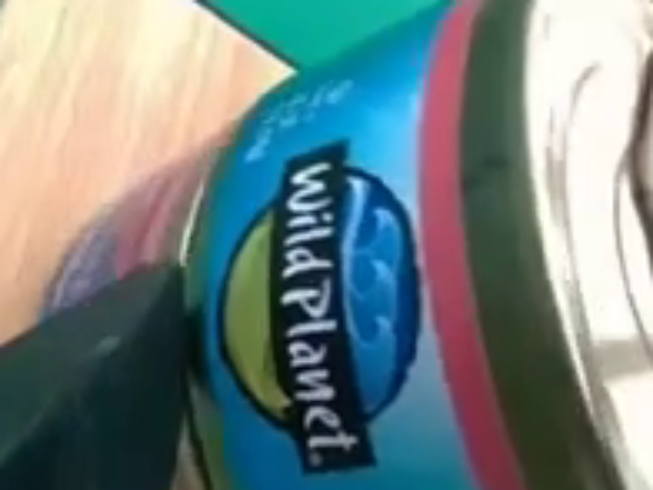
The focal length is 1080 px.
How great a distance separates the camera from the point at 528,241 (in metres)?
0.10

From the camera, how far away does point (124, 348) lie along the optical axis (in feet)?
0.29

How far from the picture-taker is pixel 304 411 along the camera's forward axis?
108mm

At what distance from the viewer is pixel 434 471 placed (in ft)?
0.33

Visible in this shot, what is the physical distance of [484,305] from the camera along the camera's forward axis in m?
0.10

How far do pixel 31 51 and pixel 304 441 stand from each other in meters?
0.09

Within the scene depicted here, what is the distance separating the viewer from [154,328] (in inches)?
3.85

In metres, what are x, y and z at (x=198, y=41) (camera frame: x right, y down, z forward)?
(-0.023, -0.037, 0.195)

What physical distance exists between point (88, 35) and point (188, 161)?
1.84 inches

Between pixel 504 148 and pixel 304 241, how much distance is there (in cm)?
2.3

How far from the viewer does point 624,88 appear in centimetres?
12.1

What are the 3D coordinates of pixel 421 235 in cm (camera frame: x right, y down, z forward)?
(0.9, -0.1, 10.2)

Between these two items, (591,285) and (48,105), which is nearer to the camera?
(591,285)

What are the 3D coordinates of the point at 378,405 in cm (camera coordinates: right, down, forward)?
(0.5, 1.5, 10.3)

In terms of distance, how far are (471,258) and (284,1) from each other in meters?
0.20

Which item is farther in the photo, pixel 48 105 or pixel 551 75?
pixel 48 105

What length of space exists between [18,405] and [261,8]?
0.21 metres

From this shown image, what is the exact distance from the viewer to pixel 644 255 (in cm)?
11.5

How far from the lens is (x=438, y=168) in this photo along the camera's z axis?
10.3cm

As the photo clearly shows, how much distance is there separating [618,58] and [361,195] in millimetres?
37
